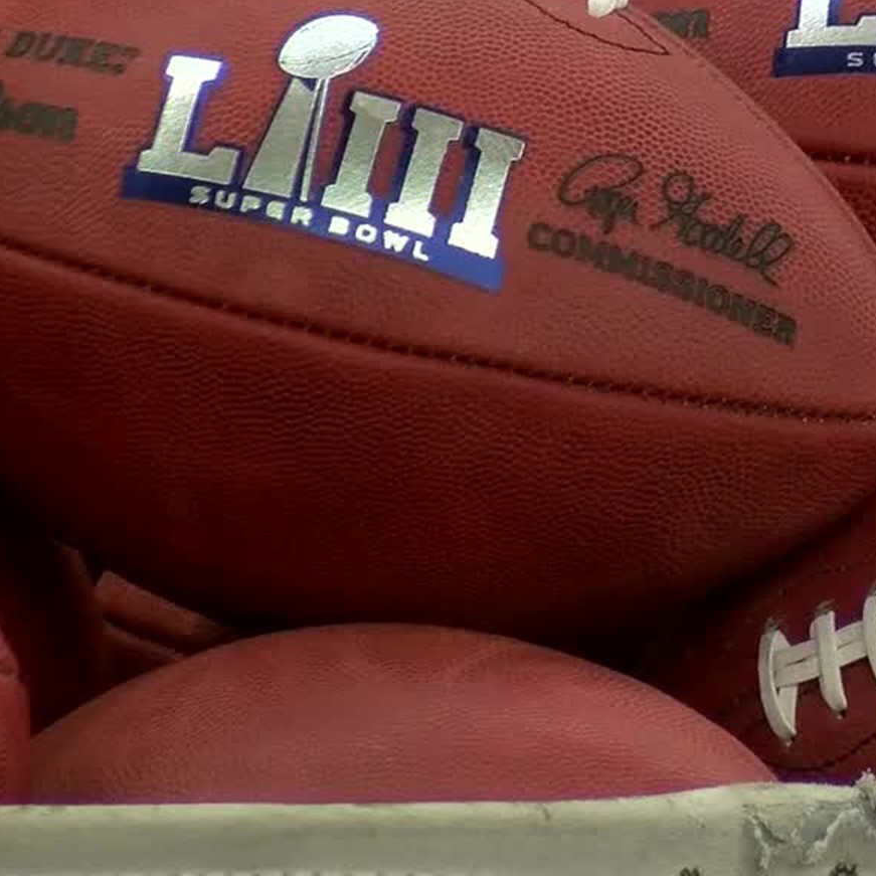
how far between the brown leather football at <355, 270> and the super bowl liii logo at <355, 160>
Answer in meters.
Close to 0.027 meters.
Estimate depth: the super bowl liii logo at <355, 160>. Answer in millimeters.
The camera is 897 millimeters from the super bowl liii logo at <355, 160>.
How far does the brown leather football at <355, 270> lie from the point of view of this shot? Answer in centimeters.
89.0 centimeters.
